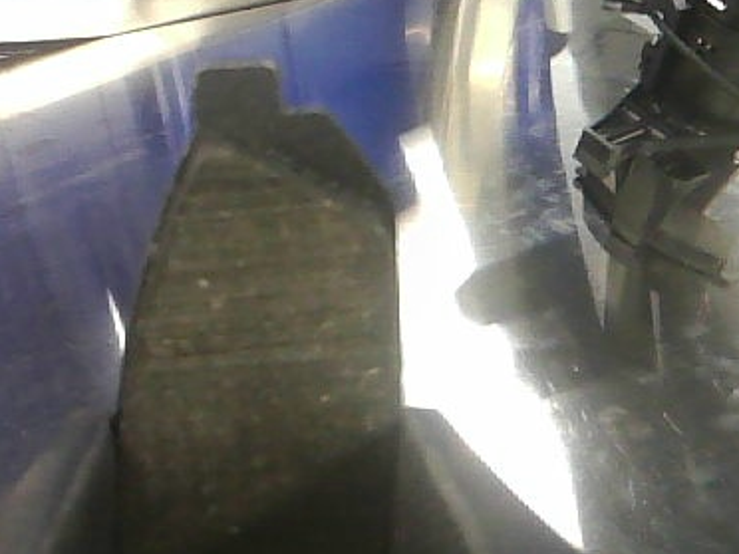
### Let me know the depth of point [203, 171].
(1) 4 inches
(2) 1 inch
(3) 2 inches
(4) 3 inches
(1)

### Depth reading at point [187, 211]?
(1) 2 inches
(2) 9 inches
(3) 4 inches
(3)

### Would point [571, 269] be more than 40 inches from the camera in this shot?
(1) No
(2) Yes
(1)

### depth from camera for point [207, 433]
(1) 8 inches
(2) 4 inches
(2)

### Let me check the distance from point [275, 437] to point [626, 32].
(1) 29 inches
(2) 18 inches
(1)

